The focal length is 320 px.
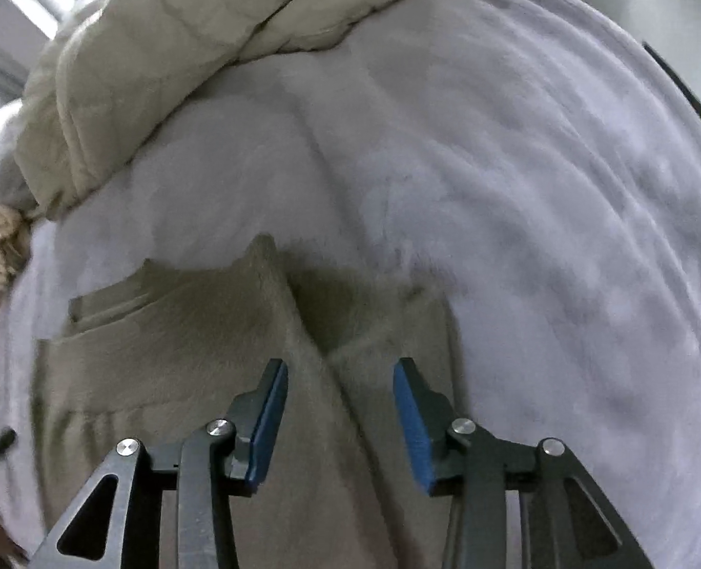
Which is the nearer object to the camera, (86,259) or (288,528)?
(288,528)

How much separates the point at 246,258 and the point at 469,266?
0.131 m

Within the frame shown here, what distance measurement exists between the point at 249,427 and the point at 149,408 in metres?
0.146

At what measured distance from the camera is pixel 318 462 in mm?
142

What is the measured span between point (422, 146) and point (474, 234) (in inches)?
2.55

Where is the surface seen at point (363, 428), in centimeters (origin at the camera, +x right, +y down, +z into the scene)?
(0.7, 7.2, 14.6)

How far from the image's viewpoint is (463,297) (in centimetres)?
15.1

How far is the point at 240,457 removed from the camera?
0.228 ft

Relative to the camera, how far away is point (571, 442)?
0.379ft

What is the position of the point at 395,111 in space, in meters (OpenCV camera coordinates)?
(0.031, -0.116, 0.188)

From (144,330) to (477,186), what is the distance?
0.239 meters

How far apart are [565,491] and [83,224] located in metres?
0.456

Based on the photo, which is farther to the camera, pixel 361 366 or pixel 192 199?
pixel 192 199

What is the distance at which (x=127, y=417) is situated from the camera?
16.9cm

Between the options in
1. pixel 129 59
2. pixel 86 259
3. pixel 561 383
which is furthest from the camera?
pixel 86 259

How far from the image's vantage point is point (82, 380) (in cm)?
18.4

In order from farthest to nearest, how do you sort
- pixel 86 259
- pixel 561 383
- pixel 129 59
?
pixel 86 259 → pixel 129 59 → pixel 561 383

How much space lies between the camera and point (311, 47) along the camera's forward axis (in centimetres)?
23.6

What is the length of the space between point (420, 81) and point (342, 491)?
0.264 meters

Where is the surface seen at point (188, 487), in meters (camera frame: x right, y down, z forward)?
(-0.037, 0.046, 0.054)

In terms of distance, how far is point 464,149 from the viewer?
0.553 feet

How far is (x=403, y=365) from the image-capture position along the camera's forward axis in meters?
0.107

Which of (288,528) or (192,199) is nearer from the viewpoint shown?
(288,528)
